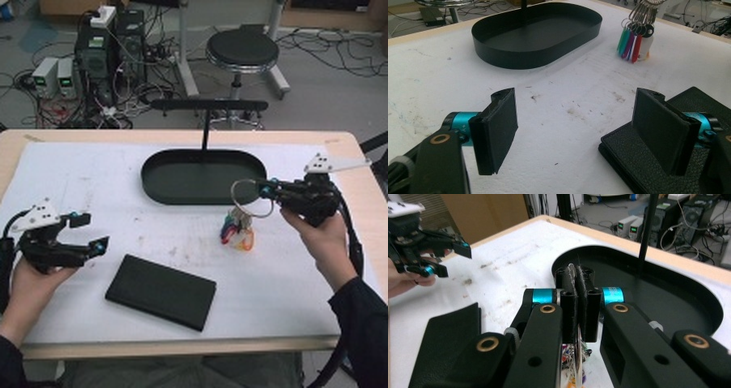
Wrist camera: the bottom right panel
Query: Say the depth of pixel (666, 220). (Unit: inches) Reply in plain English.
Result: That's 52 inches.
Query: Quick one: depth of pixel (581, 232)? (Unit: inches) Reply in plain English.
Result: Maybe 22 inches.
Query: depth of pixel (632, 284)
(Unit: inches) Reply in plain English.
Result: It's 13 inches away.
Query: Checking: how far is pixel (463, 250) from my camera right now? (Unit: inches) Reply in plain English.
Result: Close to 14 inches.
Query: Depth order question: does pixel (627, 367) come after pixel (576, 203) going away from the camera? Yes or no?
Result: no
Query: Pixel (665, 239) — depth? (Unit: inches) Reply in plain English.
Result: 58 inches.
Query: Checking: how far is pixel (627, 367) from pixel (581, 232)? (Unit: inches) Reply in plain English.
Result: My estimate is 22 inches.
